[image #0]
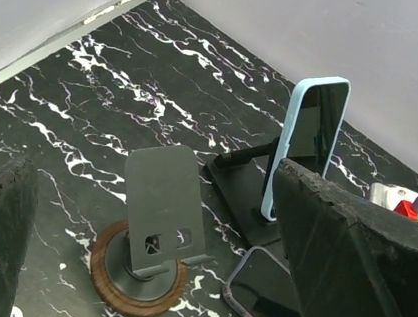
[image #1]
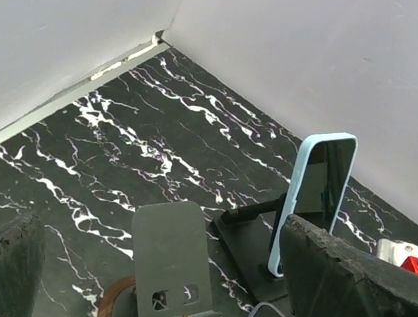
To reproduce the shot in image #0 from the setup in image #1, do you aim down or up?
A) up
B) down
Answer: B) down
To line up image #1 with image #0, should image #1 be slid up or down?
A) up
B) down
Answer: A) up
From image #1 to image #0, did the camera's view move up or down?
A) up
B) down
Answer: B) down
